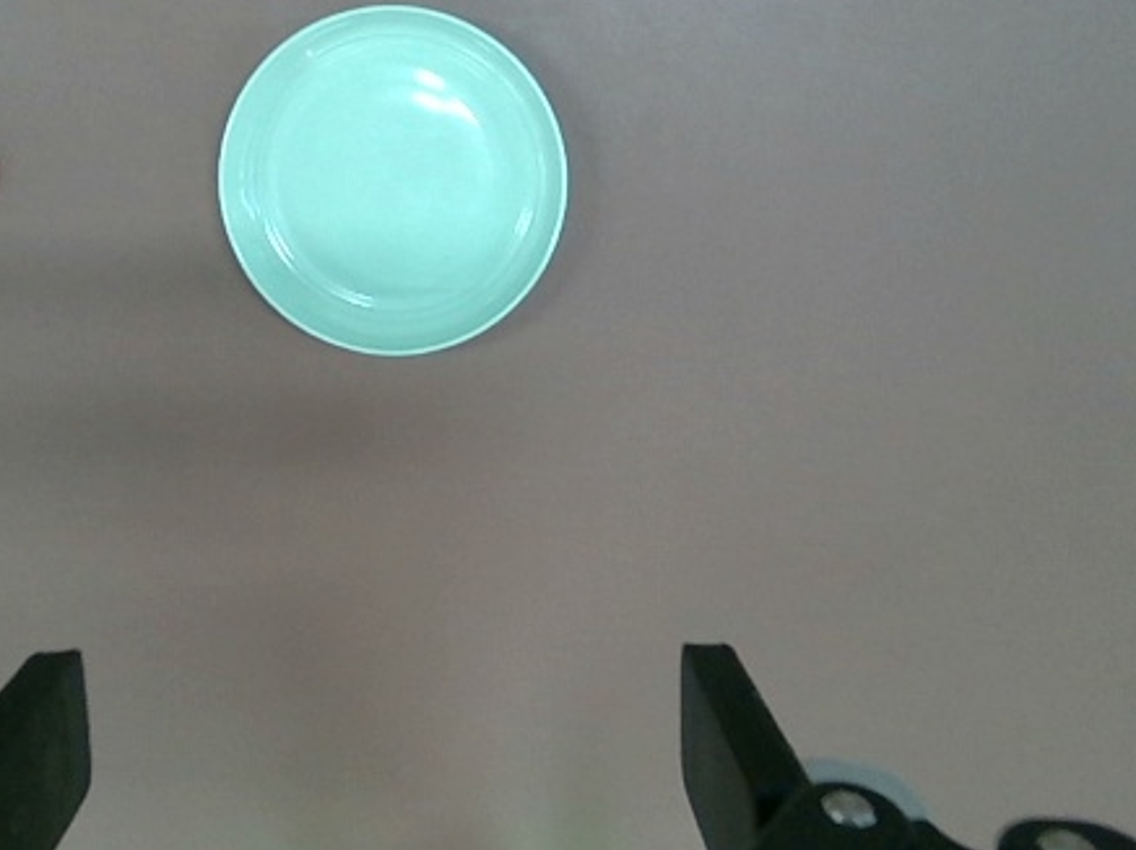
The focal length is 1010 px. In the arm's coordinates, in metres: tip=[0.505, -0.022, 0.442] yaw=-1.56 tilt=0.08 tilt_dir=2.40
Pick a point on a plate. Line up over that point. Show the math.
Plate: at (396, 152)
Going straight down, the gripper lands at: (464, 269)
Error right in the picture ≈ -0.038 m
Error up in the picture ≈ 0.069 m
Picture right, in the arm's axes = (cos(yaw), sin(yaw)) = (cos(-1.56), sin(-1.56)) = (0.011, -1.000)
Picture up, in the arm's axes = (-sin(yaw), cos(yaw)) = (1.000, 0.011)
Move = error right × picture right + error up × picture up = -0.038 × (0.011, -1.000) + 0.069 × (1.000, 0.011) = (0.069, 0.039) m
New position = tip + move = (0.505, -0.022) + (0.069, 0.039) = (0.574, 0.017) m
Length of the move = √(0.069² + 0.039²) = 0.079 m
Lined up to begin with (within 0.02 m)? 0.079 ≥ 0.02, so no
